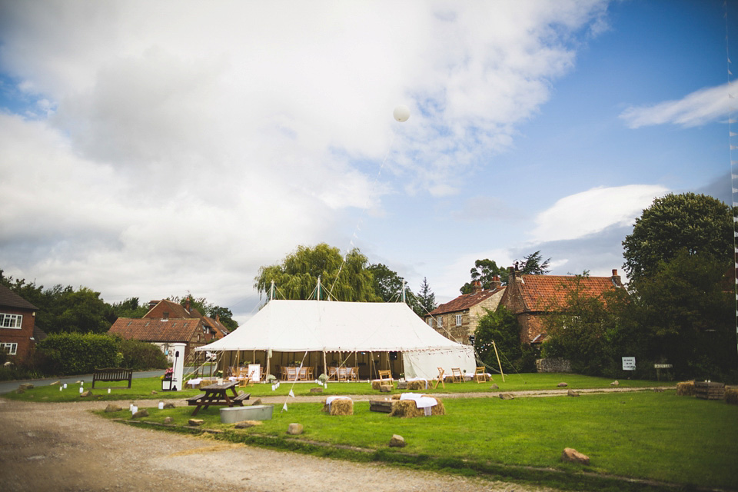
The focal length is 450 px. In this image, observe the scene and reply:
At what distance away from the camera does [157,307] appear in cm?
5781

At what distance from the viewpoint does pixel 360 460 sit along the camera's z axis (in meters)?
6.38

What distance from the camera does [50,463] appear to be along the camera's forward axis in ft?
19.2

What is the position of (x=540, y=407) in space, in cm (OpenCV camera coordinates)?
(429, 406, 1136)

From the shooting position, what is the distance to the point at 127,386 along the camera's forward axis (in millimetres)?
17875

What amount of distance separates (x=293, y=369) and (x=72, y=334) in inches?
567

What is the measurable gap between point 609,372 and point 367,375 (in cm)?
1201

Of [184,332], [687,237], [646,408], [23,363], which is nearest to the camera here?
[646,408]

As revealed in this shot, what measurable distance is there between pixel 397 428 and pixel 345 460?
83.5 inches

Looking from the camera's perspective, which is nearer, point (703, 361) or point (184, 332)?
point (703, 361)

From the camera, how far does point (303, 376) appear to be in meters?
22.3

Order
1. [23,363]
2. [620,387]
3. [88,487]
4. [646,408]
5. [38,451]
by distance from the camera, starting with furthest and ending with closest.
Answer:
[23,363] > [620,387] > [646,408] > [38,451] > [88,487]

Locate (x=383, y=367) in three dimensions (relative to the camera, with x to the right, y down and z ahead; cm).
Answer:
(76, 650, 2417)

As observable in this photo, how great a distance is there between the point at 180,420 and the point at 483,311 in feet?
94.6

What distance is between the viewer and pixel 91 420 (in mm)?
9664

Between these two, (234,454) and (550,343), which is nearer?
(234,454)

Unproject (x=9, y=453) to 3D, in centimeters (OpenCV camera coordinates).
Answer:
(-502, 289, 633)

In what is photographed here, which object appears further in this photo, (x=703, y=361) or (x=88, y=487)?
(x=703, y=361)

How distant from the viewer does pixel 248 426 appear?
866cm

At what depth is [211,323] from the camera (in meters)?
67.2

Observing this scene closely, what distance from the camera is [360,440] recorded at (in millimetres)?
7316

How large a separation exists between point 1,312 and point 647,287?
121 feet

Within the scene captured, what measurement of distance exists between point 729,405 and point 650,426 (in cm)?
449
